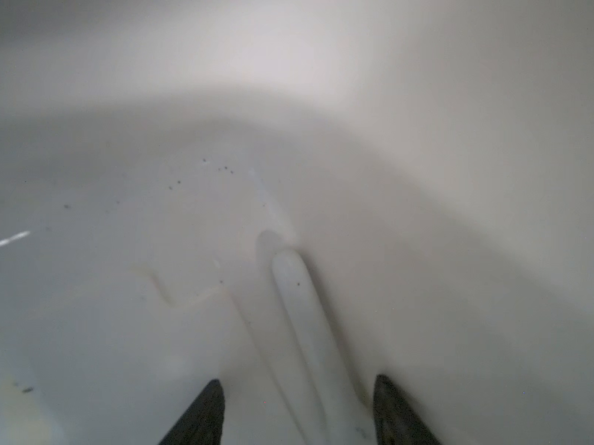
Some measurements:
**Question:** Estimate the distance that separates pixel [140, 334] and pixel [75, 210]. Use cm. No need to be exact.
**Answer:** 4

**Question:** need distance pixel [90, 216] to pixel [224, 327]
Use cm. No need to be exact.
**Answer:** 5

**Question:** At what distance from the camera does pixel [86, 207] appear (cm)? No need to be exact.
**Answer:** 8

**Question:** I want to know how far pixel [136, 319] is from the camera. Use cm. No need to be exact.
**Answer:** 8

**Question:** How much distance separates the camera from pixel [117, 256] (cm)? No need to be exact.
**Answer:** 8

**Question:** How far is pixel [136, 319] from pixel [86, 207] (cm)? No need to be exact.
**Answer:** 4

